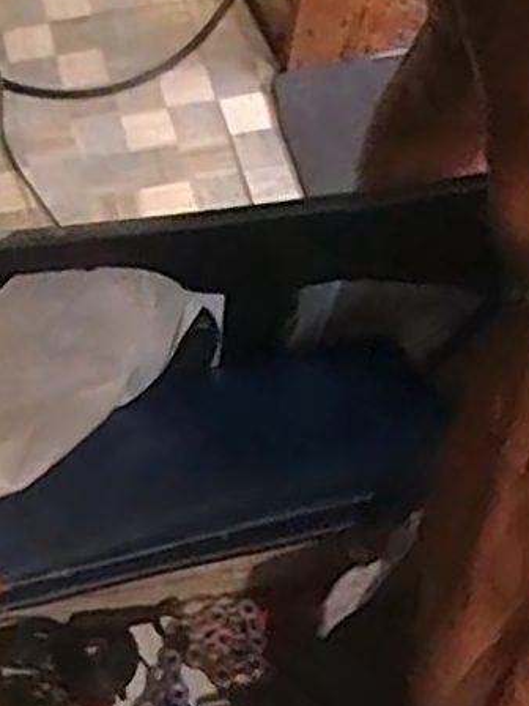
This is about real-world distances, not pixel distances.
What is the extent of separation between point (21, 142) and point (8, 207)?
0.11 meters

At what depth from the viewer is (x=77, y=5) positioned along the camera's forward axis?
1.47 metres

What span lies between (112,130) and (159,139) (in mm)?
66

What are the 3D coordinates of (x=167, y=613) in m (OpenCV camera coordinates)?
(-0.038, 0.100, 0.377)

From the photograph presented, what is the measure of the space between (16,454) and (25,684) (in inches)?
3.74

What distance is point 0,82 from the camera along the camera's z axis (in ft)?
4.47

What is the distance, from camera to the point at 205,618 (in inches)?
14.91

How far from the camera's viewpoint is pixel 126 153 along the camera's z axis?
1.32 metres

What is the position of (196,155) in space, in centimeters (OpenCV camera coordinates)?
(-9.5, -26.5, 132.9)

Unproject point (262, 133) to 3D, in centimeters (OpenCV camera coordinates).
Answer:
(-0.6, -29.9, 135.6)

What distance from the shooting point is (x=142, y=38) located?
1.44 metres

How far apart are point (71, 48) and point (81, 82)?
2.74 inches

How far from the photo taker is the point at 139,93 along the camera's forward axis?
1.37 metres

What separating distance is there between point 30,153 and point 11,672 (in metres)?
1.06

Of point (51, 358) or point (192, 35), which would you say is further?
point (192, 35)

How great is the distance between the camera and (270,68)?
4.668 ft

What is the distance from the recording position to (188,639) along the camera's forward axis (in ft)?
1.23

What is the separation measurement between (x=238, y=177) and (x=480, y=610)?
1.08 meters

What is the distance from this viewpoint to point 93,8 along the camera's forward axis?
1462 mm
